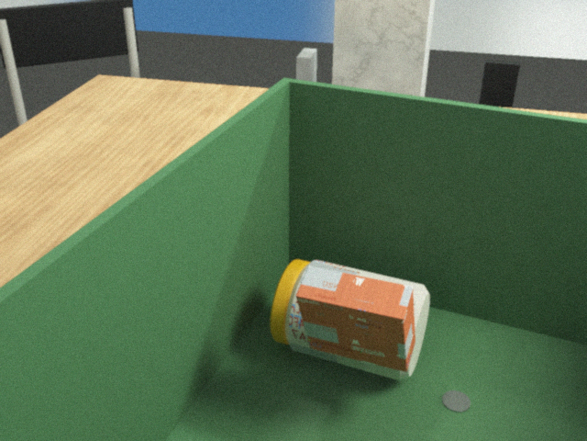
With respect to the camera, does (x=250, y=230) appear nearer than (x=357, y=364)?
No

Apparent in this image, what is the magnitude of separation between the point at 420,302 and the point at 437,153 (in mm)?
138

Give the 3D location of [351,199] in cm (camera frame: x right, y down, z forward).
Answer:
(5.8, -2.0, 64.6)

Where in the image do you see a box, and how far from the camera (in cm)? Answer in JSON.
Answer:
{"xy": [358, 317], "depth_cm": 47.3}

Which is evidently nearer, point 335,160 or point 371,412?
point 371,412

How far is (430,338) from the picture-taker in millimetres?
628

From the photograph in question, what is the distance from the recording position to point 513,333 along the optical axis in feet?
2.081

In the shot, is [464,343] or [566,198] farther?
[464,343]

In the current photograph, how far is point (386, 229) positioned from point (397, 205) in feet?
0.099

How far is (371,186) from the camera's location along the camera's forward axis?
2.069 ft

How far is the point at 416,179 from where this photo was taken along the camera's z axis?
0.609 m

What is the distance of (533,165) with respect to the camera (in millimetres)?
560

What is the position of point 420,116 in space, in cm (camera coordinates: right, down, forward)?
(11.2, -9.2, 57.8)

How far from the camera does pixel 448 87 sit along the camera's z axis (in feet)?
12.894

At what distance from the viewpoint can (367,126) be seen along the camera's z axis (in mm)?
603

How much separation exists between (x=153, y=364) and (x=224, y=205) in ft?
0.453

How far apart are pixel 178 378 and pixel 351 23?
1197 mm

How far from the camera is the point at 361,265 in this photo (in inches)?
26.72
